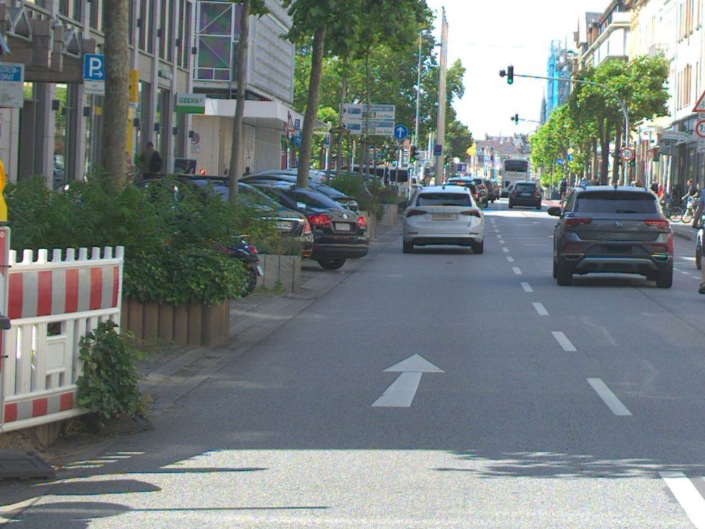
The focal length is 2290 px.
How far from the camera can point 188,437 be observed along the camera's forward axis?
13766 mm

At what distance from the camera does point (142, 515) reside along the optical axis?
10.7 meters

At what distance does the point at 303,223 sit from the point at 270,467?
2419 cm

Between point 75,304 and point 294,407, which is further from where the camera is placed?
point 294,407

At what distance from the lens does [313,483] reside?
38.3 feet

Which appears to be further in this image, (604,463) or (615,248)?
(615,248)

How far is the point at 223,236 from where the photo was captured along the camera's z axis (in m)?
22.5

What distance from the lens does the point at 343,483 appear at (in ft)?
38.0

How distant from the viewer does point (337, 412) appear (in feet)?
49.8

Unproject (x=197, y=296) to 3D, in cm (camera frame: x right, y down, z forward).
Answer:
(-140, 29, 2084)

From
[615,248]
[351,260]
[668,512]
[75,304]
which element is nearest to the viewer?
[668,512]

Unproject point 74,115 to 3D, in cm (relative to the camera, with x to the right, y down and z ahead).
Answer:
(-749, -398, 6195)

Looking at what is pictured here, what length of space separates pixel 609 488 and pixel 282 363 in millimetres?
7969

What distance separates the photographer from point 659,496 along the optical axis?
11.3 metres

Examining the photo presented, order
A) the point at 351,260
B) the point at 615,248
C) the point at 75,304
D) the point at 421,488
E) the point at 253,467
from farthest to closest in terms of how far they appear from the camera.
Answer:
the point at 351,260
the point at 615,248
the point at 75,304
the point at 253,467
the point at 421,488

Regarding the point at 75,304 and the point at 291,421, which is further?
the point at 291,421

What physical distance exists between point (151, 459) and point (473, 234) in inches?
1428

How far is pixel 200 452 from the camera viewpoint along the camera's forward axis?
1292 centimetres

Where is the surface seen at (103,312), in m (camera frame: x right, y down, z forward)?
(-1.44, 0.28, 13.38)

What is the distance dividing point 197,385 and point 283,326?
7.10 meters

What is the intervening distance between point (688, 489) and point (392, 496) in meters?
1.54

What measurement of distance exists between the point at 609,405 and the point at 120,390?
3978 millimetres

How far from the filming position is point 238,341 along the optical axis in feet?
71.9
